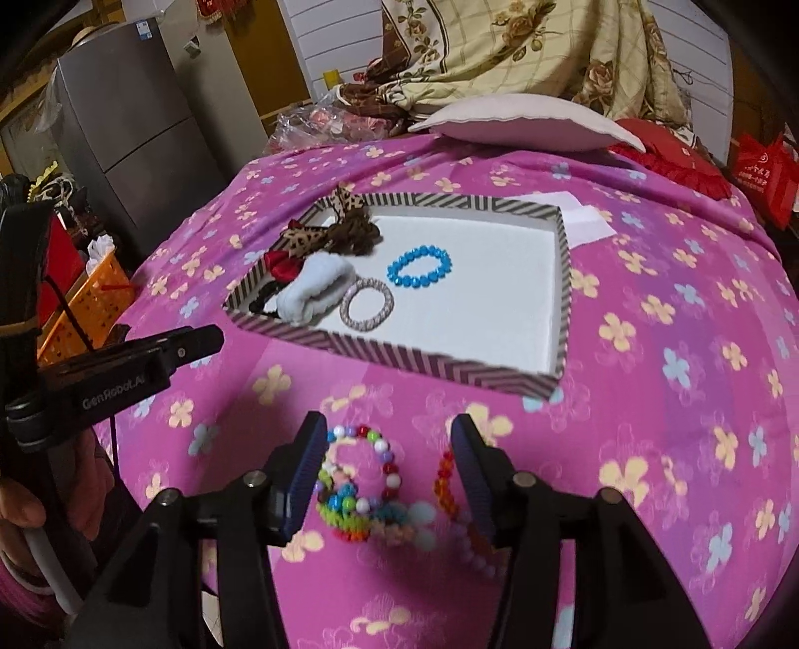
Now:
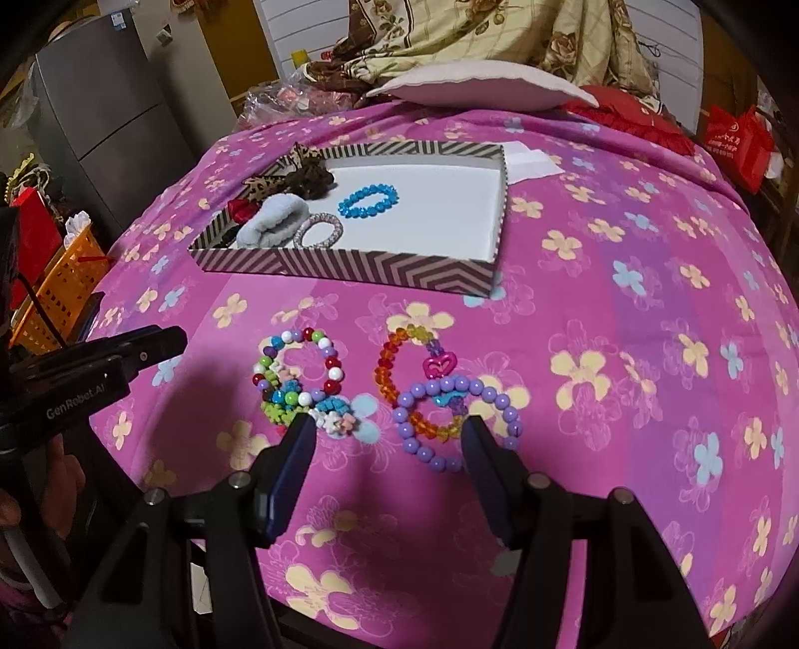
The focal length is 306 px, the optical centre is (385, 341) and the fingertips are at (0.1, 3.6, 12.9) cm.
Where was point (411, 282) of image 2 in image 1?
[471, 382]
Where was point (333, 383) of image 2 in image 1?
[391, 491]
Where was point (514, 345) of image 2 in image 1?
[568, 454]
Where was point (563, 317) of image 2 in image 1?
[615, 422]
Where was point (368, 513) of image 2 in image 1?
[421, 610]
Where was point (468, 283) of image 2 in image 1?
[530, 389]
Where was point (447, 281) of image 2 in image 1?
[510, 386]
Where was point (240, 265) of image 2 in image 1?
[283, 334]
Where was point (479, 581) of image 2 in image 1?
out of view
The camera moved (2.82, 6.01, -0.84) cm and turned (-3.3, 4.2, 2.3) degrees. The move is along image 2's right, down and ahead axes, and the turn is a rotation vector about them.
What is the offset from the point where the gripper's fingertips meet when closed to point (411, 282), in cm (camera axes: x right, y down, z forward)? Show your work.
In image 1: (471, 382)
Lens distortion: small
Without the rotation = (471, 382) rotated by (3.3, -4.2, -2.3) degrees = (448, 361)
Disparity in y = 361 - 282 = 79 px
Pixels from centre = 361 - 341 = 20 px
Depth = (focal length × move down - pixels from centre × move ahead) / disparity = (306 × 6.01 - 20 × (-0.84)) / 79 = (1839.06 - (-16.8)) / 79 = 1855.86 / 79 = 23.5 cm
Right of the camera = (x - centre x) × depth / focal length = (411 - 385) × 23.5 / 306 = 2.0 cm
Down from the camera = (y - centre y) × depth / focal length = (282 - 341) × 23.5 / 306 = -4.5 cm
Offset = (right, down, depth) - fingertips = (2.0, -4.5, 23.5) - (0.1, 3.6, 12.9) = (1.9, -8.1, 10.6) cm
Between the fingers? no
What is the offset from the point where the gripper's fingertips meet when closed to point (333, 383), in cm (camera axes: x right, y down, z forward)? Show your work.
In image 1: (391, 491)
Lens distortion: too large to triangulate
Estimated depth ≈ 19.6 cm
Right of the camera = (x - centre x) × depth / focal length = (333 - 385) × 19.6 / 306 = -3.3 cm
Down from the camera = (y - centre y) × depth / focal length = (383 - 341) × 19.6 / 306 = 2.7 cm
Offset = (right, down, depth) - fingertips = (-3.3, 2.7, 19.6) - (0.1, 3.6, 12.9) = (-3.4, -0.9, 6.7) cm
Between the fingers? no
